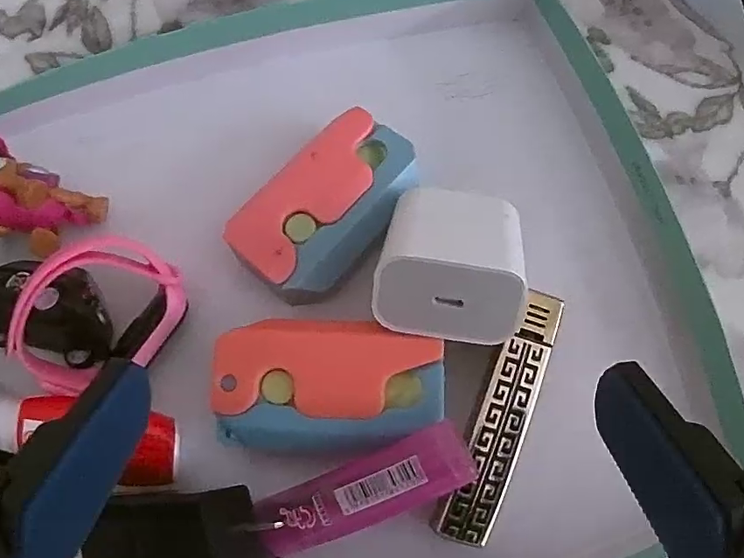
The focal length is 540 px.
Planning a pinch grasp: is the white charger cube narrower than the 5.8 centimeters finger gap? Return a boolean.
true
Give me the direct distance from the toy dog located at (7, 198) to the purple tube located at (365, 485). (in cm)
They're about 16.0 centimeters apart.
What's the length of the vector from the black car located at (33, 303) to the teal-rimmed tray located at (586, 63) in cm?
Roughly 22.0 centimeters in a straight line.
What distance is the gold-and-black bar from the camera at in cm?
Close to 14.3 centimeters.
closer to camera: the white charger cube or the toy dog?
Pretty sure it's the white charger cube.
